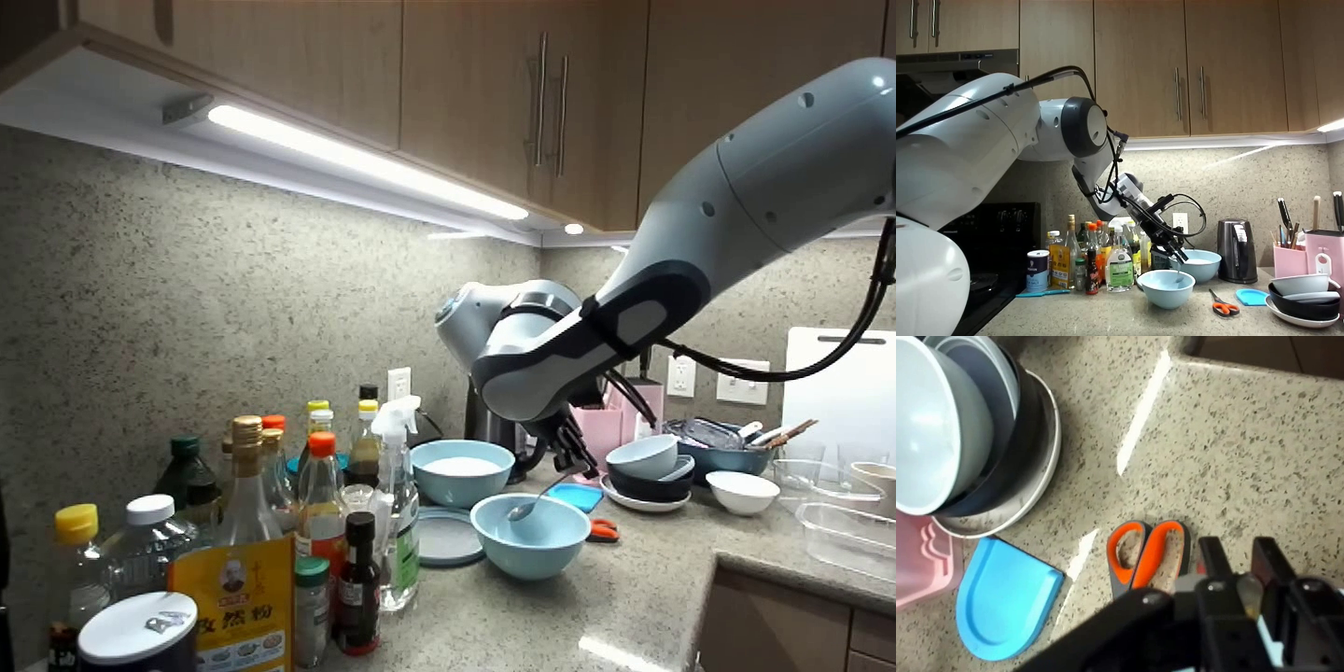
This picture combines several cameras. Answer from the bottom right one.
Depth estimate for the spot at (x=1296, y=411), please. Depth: 13.3in.
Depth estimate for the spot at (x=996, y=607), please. Depth: 17.1in.
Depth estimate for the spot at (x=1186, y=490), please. Depth: 14.5in.
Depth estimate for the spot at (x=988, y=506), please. Depth: 16.5in.
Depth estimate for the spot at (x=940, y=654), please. Depth: 18.2in.
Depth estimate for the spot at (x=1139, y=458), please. Depth: 15.8in.
